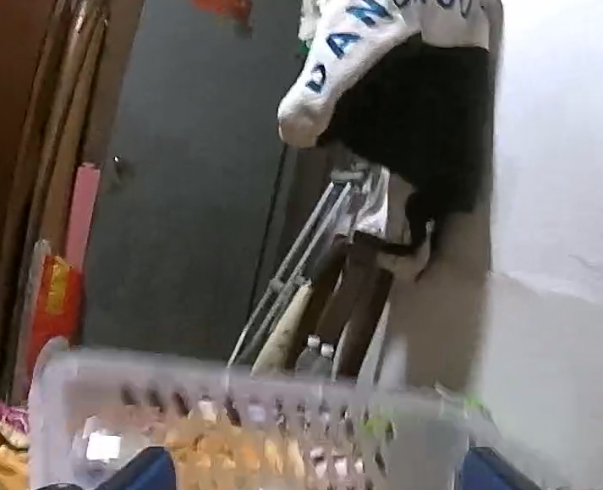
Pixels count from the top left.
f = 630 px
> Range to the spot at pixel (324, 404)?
39.6 centimetres
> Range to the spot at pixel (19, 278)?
229.3 centimetres
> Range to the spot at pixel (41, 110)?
225.8 centimetres
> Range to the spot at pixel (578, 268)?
105.1 centimetres
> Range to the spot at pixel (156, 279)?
260.7 centimetres
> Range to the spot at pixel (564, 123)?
115.4 centimetres
